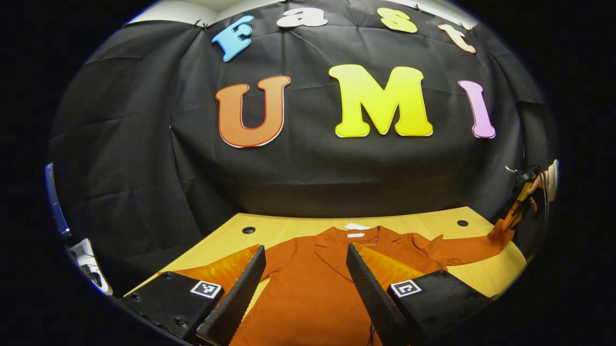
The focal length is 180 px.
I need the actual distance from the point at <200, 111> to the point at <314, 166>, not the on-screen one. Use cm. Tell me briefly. approx 54.5 centimetres
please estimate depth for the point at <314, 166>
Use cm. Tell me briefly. Depth: 56.9 centimetres.
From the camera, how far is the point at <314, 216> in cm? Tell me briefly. 66.9 centimetres from the camera.
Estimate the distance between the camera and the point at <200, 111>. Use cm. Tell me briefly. 58.1 centimetres, roughly.
